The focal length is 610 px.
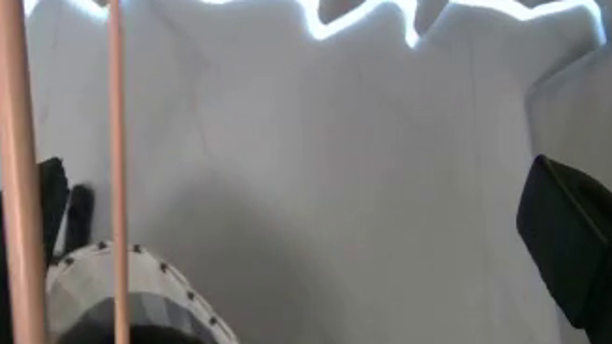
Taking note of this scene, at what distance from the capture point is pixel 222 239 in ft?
3.445

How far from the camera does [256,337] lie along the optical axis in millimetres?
1018

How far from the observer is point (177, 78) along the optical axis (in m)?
1.111

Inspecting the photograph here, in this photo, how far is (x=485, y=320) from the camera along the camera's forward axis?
108.9 cm

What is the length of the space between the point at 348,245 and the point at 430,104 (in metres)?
0.314

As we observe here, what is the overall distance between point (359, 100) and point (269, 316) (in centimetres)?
43.0

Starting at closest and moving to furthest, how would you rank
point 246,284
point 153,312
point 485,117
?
point 153,312 → point 246,284 → point 485,117

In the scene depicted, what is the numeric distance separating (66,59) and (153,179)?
278 mm

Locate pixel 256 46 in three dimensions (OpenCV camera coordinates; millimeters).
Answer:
(-95, -235, 1149)

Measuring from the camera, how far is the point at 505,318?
3.594 ft

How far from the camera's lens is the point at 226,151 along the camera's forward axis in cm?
109.2

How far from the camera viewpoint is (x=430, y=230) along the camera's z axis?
111.6 cm

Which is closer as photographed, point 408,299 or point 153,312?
point 153,312

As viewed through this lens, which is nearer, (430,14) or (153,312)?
(153,312)

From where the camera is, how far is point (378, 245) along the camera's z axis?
1.094 meters

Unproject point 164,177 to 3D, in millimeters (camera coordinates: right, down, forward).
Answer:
(-251, 11, 1062)

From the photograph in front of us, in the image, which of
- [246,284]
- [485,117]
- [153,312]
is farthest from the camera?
[485,117]

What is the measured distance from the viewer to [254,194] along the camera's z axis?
108.1 cm

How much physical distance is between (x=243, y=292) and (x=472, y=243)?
16.58 inches

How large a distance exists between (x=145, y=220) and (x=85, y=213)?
10.2 centimetres

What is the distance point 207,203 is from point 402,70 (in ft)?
1.470

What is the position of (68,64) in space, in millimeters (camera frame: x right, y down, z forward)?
(-434, -195, 1085)

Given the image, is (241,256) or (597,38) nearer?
(241,256)
